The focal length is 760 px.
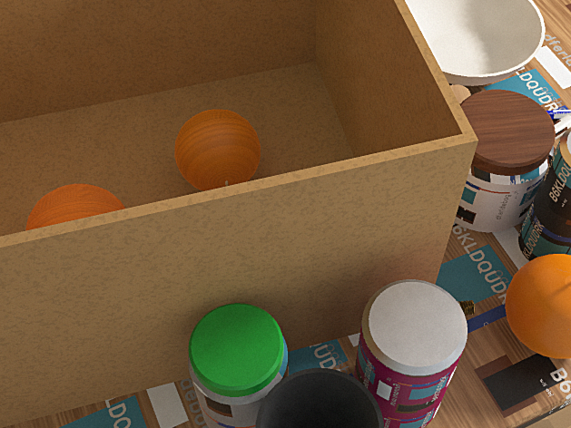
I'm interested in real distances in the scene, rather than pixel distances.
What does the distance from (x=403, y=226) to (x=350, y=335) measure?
14.9cm

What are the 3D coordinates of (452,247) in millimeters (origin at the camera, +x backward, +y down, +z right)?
(-640, 28, 142)

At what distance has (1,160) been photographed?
0.697 metres

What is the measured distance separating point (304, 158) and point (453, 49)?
0.206 meters

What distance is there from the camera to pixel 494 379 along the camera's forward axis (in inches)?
22.58

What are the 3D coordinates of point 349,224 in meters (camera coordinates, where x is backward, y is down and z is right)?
(-0.459, 0.006, 0.039)

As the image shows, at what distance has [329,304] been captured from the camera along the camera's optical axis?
541 millimetres

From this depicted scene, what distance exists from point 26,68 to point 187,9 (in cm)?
15.0

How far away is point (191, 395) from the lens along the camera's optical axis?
572mm

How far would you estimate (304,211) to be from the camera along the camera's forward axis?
0.435 m

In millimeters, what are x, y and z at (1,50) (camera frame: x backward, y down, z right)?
(-654, -138, -239)

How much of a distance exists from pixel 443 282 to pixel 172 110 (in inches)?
11.92

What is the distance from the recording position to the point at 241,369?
1.530 ft

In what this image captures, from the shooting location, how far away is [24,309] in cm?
44.2

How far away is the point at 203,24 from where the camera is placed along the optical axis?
2.254ft

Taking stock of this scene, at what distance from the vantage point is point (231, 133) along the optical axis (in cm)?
62.1

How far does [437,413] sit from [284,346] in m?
0.145
